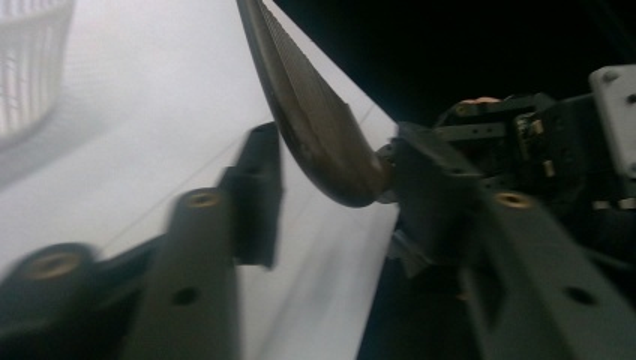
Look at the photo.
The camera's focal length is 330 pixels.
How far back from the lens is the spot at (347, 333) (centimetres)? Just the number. 28.0
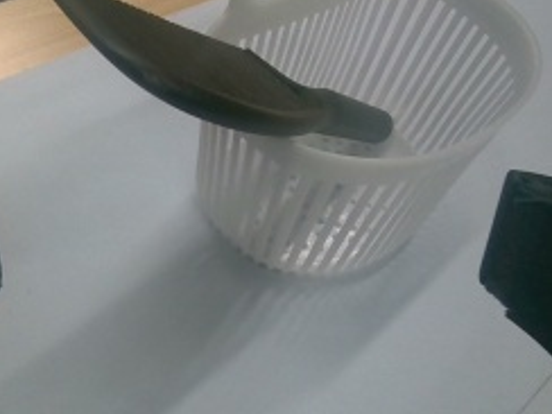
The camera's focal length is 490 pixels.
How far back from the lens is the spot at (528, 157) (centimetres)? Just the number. 31.8
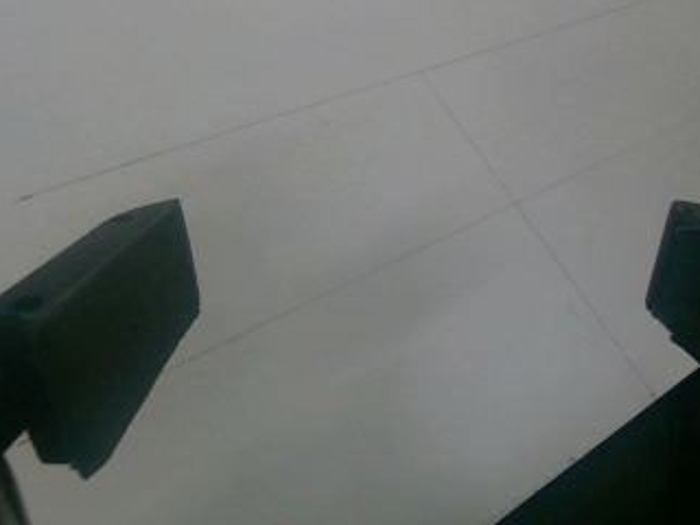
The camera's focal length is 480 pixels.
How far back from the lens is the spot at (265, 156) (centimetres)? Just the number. 22.5
